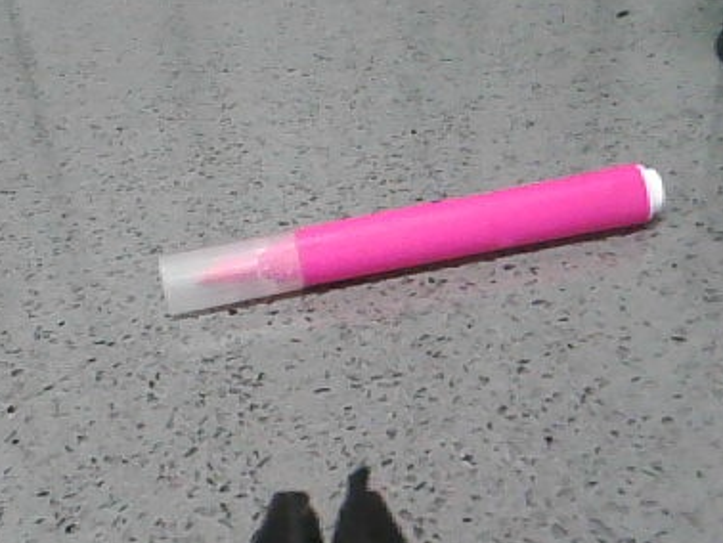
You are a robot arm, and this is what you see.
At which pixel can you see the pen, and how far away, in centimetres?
x=414, y=236, 23.5 cm

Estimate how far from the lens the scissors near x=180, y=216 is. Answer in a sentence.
I can't see the scissors here.

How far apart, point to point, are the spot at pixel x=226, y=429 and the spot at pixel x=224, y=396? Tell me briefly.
1.1 cm or so.

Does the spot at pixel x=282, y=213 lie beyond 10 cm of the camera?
yes

